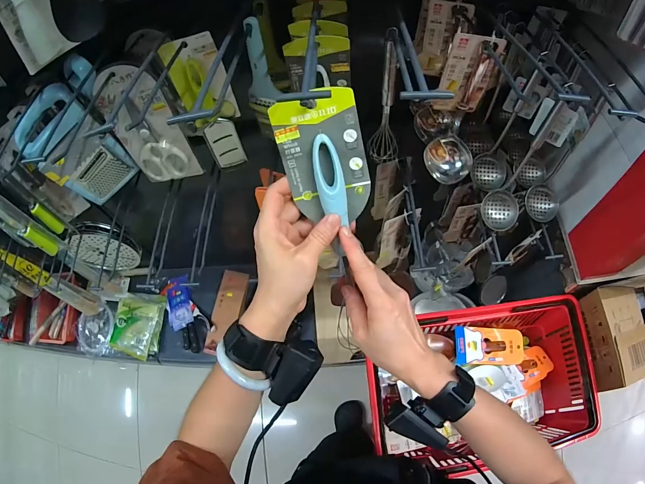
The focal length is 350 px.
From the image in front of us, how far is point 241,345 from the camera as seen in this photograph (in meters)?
0.306

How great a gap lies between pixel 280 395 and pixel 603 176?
610mm

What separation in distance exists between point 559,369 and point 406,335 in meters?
0.577

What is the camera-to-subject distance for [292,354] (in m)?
0.304

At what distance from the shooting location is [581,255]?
0.530m

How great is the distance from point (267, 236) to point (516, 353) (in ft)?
1.946

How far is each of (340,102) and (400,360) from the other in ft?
0.780

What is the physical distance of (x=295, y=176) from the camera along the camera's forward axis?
1.043ft

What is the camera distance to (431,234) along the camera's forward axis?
91.2 cm

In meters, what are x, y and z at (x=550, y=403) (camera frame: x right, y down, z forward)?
(0.528, 0.386, 0.618)

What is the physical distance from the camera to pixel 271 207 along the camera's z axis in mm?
316

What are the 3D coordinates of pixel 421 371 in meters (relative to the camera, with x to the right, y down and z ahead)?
(0.090, 0.120, 0.295)

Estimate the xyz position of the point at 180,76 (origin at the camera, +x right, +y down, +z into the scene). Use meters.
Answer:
(-0.207, -0.231, 0.419)

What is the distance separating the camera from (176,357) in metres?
1.160

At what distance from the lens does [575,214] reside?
0.536 meters

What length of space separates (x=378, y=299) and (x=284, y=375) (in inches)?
4.48

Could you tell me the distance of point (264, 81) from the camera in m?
0.448

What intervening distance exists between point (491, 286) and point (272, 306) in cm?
66.9
